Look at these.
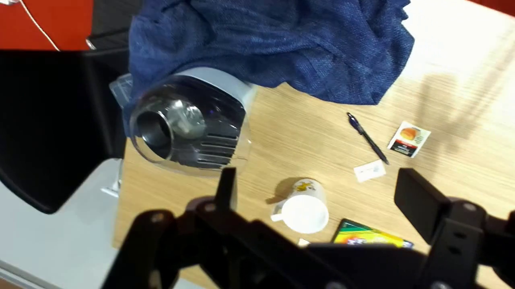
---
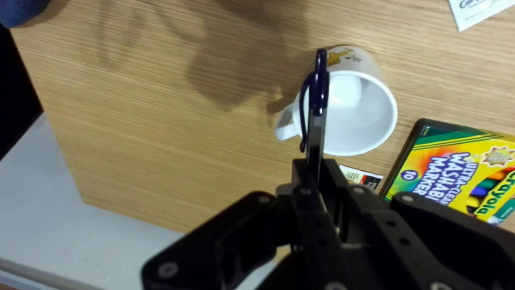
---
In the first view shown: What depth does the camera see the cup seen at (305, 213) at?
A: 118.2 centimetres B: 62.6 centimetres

B

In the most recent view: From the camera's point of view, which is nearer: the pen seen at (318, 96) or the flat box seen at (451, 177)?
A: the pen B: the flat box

A

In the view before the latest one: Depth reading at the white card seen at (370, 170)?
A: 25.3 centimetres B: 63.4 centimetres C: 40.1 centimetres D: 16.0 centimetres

B

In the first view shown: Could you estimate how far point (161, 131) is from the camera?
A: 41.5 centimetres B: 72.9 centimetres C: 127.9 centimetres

A

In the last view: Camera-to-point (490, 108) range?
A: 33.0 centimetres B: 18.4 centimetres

A

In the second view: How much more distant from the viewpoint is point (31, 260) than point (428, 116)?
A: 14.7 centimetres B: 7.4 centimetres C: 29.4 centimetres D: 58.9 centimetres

C

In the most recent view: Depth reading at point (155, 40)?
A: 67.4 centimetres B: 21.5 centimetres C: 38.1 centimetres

C

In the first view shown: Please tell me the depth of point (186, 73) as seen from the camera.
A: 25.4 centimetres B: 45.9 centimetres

B

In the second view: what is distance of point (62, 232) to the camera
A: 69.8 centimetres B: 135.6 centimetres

A

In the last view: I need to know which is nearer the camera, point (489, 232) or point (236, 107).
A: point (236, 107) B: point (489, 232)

B

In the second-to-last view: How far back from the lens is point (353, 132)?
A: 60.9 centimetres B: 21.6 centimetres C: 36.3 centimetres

A

